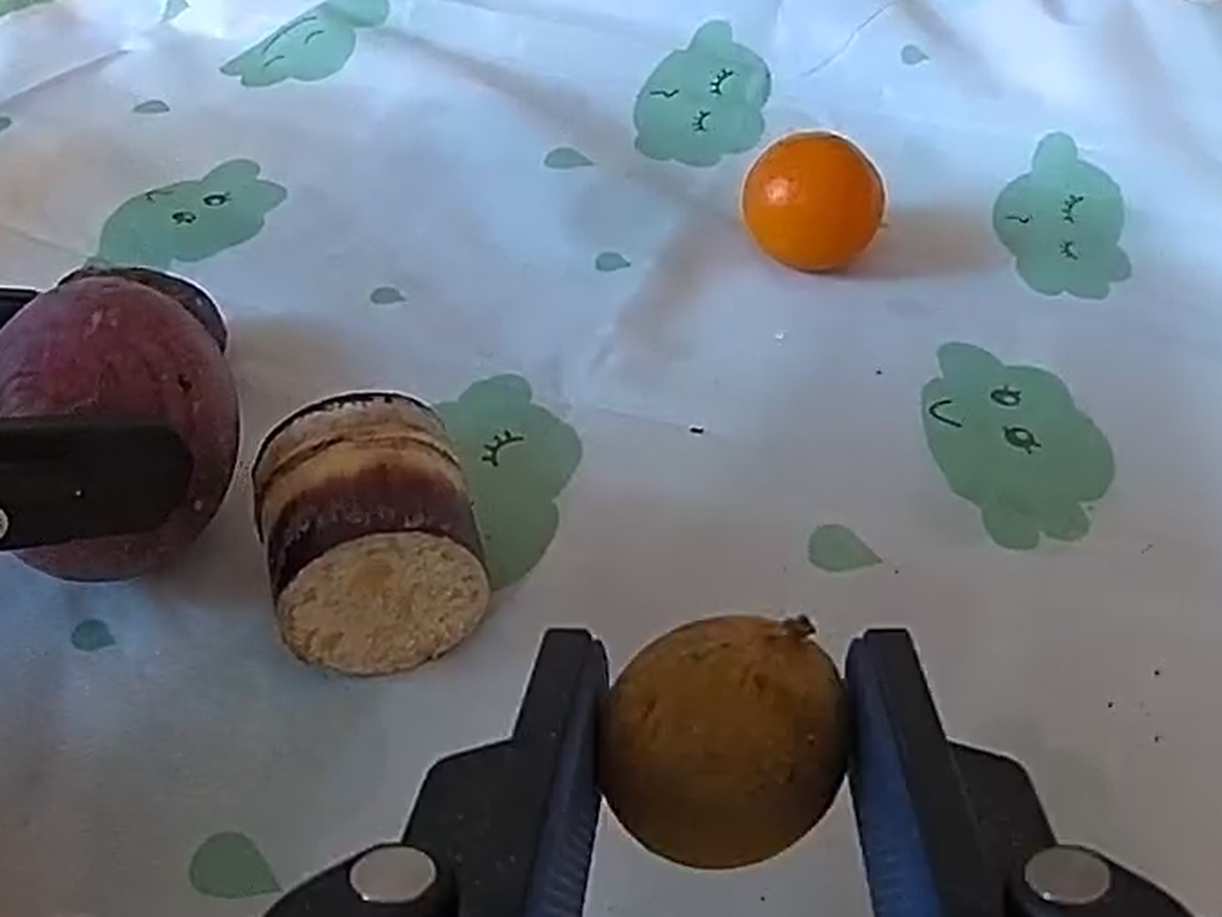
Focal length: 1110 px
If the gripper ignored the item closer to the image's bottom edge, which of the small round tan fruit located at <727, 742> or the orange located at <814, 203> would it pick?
the orange

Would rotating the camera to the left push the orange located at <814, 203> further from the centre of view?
yes

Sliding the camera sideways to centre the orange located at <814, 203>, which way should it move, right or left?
right

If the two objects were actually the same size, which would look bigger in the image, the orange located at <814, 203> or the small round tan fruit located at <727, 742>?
the small round tan fruit

